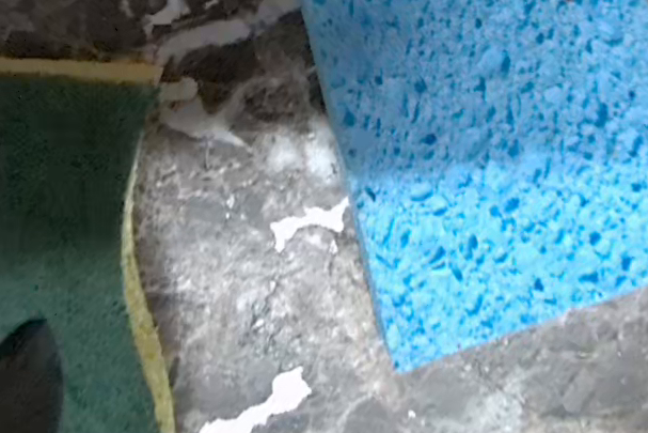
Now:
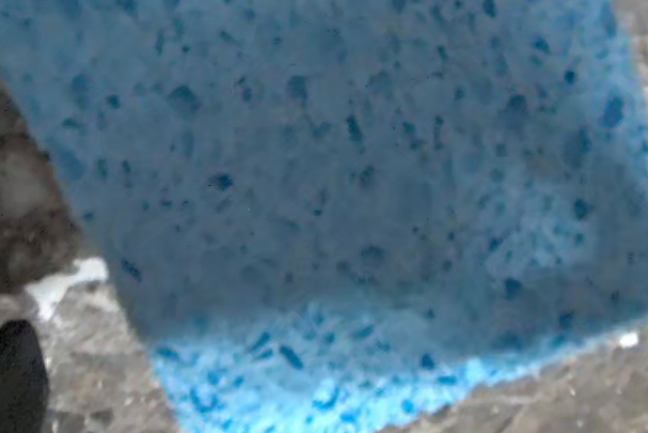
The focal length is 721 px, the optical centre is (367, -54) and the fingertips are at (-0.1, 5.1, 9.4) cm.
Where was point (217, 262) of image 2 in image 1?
[420, 195]
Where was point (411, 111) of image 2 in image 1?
[542, 107]
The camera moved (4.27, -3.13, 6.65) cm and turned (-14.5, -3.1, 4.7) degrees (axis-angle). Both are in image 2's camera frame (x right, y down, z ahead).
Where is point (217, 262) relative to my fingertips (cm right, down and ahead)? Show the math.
Same point in image 1: (420, 195)
Lens distortion: small
Corrected for the turn = (420, 195) rotated by (14.5, 3.1, -4.7) degrees = (468, -2)
Shift in y = -2 - 262 = -264 px
Pixels from centre = -2 - (-54) = 52 px
Depth = (focal length · move down - pixels from centre · move ahead) / shift = (721 · (-3.13) - 52 · 6.65) / (-264) = (-2256.73 - 345.8) / (-264) = -2602.53 / (-264) = 9.9 cm
Right of the camera ≈ -2.1 cm
Down from the camera ≈ 4.1 cm
Offset = (right, down, depth) - fingertips = (-2.1, 4.1, 9.9) - (-0.1, 5.1, 9.4) = (-2.0, -1.0, 0.5) cm
Between the fingers? maybe
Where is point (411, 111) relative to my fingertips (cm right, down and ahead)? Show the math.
Same point in image 1: (542, 107)
Lens distortion: small
Corrected for the turn = (542, 107) rotated by (14.5, 3.1, -4.7) degrees = (585, -93)
Shift in y = -93 - 111 = -204 px
Pixels from centre = -93 - (-54) = -39 px
Depth = (focal length · move down - pixels from centre · move ahead) / shift = (721 · (-3.13) - (-39) · 6.65) / (-204) = (-2256.73 - (-259.35)) / (-204) = -1997.38 / (-204) = 9.8 cm
Right of the camera = (x - centre x) · depth / focal length = (411 - 367) · 9.8 / 721 = 0.6 cm
Down from the camera = (y - centre y) · depth / focal length = (111 - (-54)) · 9.8 / 721 = 2.2 cm
Offset = (right, down, depth) - fingertips = (0.6, 2.2, 9.8) - (-0.1, 5.1, 9.4) = (0.7, -2.9, 0.4) cm
Between the fingers? no
